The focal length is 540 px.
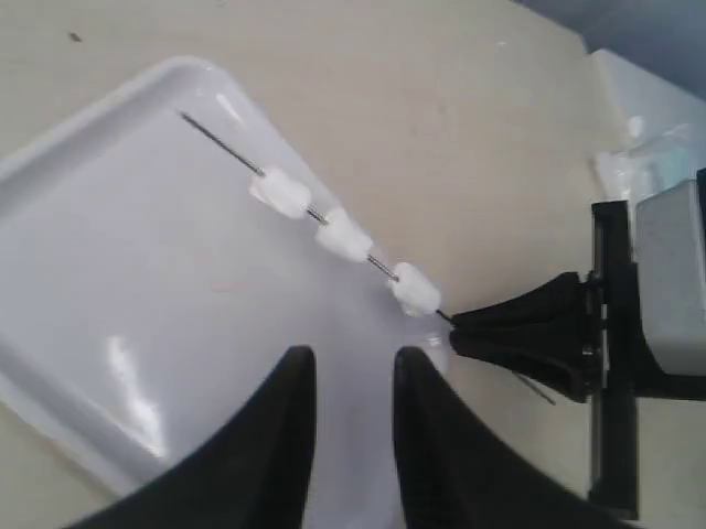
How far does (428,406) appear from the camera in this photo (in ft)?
0.294

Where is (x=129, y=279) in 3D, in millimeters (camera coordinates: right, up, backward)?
(-100, -18, -247)

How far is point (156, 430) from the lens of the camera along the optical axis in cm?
23.4

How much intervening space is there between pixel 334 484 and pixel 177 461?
0.090 meters

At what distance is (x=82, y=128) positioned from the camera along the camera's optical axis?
0.247m

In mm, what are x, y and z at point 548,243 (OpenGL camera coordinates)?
(202, -4, -559)

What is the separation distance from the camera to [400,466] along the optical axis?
10.8 centimetres

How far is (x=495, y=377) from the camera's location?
1.387 ft

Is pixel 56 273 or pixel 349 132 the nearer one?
pixel 56 273

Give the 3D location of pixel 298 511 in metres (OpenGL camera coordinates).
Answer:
(-0.009, -0.048, -0.096)

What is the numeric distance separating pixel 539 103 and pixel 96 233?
56.0cm

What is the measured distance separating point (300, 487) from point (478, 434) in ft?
0.117

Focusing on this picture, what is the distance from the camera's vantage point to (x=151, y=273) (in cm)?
25.4

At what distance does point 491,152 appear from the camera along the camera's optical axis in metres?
0.534

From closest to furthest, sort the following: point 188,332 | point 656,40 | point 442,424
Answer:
point 442,424 < point 188,332 < point 656,40

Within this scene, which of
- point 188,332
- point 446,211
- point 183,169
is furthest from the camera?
point 446,211

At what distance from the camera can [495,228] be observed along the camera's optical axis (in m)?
0.494

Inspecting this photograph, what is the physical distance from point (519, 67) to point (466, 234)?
0.297 metres

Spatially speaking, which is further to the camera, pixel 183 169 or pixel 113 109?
pixel 183 169

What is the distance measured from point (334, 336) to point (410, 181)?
0.525 ft

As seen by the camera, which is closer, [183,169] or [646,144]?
[183,169]

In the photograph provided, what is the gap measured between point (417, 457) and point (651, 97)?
1051mm

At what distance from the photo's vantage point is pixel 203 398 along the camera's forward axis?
25.2 cm
